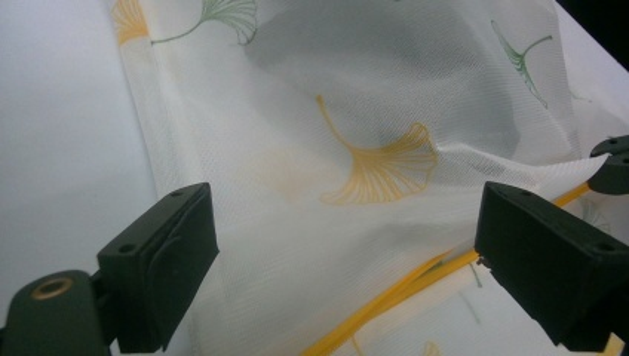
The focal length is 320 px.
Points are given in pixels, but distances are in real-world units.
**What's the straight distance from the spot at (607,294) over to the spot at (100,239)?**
16.5 centimeters

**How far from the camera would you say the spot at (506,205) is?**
8.3 centimeters

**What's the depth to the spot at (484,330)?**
16.9 centimeters

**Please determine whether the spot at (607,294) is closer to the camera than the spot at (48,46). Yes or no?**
yes

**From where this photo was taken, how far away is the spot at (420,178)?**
18.1 centimeters

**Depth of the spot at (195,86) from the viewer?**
17.9 centimeters

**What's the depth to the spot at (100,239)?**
13.6 centimeters

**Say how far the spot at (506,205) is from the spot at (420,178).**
9.9 centimeters

